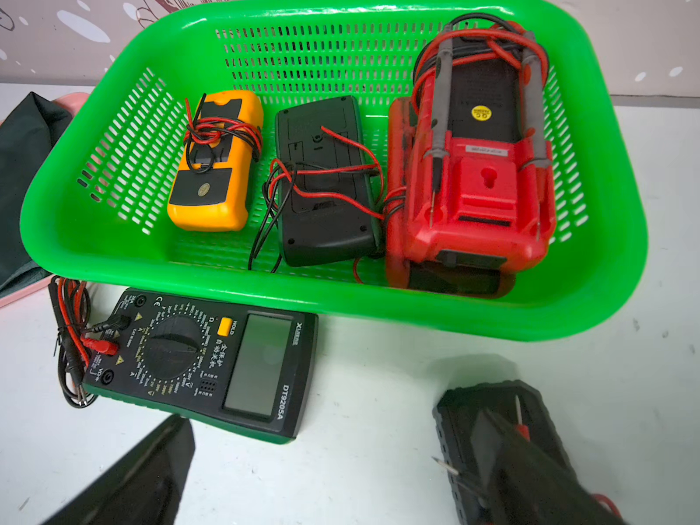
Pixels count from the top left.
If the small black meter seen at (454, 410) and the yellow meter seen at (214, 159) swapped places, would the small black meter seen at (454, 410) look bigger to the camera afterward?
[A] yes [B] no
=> [B] no
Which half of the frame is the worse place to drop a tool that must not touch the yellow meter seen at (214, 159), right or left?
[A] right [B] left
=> [B] left
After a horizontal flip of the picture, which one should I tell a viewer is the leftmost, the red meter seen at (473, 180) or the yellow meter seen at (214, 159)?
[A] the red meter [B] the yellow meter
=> [A] the red meter
